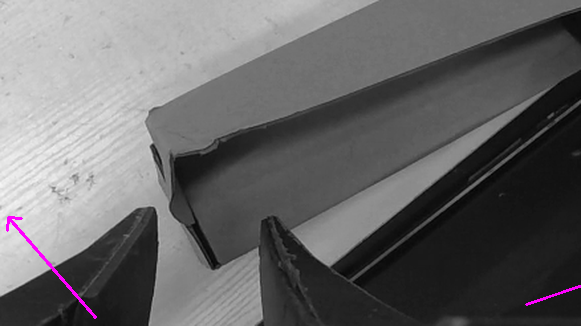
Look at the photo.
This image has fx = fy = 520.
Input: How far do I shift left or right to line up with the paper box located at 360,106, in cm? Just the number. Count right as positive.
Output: 5.5
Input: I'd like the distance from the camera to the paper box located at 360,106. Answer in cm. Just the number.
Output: 19.7
